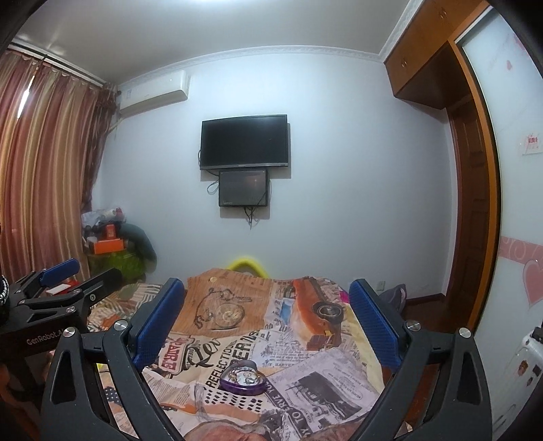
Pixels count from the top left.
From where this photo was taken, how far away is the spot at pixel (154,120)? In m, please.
It's roughly 1.712 m from the lens.
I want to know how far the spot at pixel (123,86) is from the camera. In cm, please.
Estimated at 170.9 cm.
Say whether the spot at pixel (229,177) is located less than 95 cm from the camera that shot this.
No
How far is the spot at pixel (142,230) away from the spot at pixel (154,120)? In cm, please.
Approximately 109.4 cm.
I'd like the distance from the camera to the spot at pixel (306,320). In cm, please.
78.4 cm, roughly.
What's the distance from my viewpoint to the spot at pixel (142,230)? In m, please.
Somewhere near 1.674 m.
